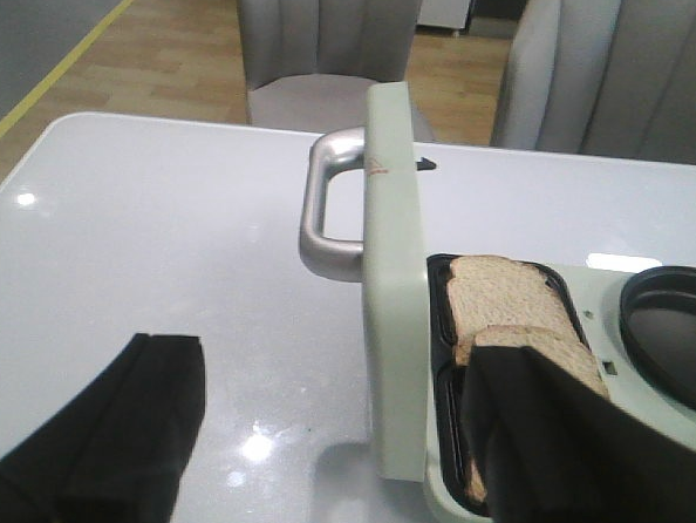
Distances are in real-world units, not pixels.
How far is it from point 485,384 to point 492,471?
0.01 meters

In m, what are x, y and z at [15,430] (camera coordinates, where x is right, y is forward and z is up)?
(-0.258, 0.451, -0.131)

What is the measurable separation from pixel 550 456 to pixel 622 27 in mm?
1327

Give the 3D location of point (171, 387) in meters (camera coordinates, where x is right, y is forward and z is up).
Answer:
(-0.028, 0.093, -0.020)

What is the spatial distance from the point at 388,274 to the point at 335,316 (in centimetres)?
29.9

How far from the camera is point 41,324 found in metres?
0.53

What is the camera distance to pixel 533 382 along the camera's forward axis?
100 millimetres

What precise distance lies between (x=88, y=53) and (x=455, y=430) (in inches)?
108.49

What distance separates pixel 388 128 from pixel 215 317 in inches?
10.78

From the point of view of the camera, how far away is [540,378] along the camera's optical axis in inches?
3.93

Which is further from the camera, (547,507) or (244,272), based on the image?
(244,272)

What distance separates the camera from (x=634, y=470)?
73 millimetres

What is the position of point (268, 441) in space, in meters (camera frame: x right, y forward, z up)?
(-0.063, 0.466, -0.144)

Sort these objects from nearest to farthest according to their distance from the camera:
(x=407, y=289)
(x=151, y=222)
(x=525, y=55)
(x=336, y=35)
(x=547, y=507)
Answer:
(x=547, y=507), (x=407, y=289), (x=151, y=222), (x=525, y=55), (x=336, y=35)

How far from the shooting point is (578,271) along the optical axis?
562 mm

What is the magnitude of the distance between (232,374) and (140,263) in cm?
17.4

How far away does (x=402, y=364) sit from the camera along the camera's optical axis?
0.901ft

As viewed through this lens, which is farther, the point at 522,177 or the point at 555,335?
the point at 522,177

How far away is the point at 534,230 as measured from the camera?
70.0cm

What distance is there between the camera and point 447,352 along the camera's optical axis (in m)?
0.48

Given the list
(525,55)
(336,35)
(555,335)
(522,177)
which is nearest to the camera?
(555,335)

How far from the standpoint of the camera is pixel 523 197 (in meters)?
0.75
